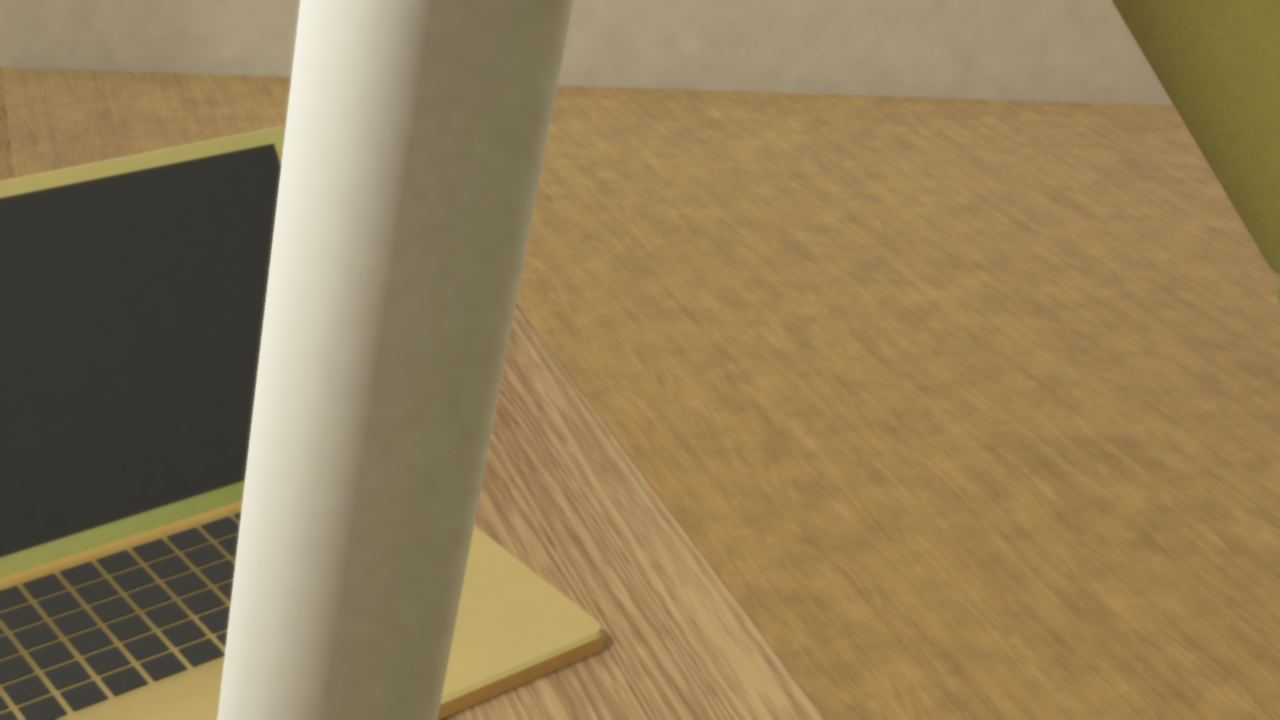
If I'm looking through this camera, how far away is the spot at pixel 179,508? Round it.
94 cm or so.
If I'm looking through this camera, how far away is the laptop @ 168,445? Round it.
94 cm or so.
If I'm looking through this camera, how far away is the spot at pixel 509,249? Round it.
32 cm or so.
If I'm looking through this camera, how far away is the spot at pixel 14,715? Round it.
79 cm or so.
If I'm looking through this camera, how far away is the spot at pixel 519,298? Round it.
295 cm or so.
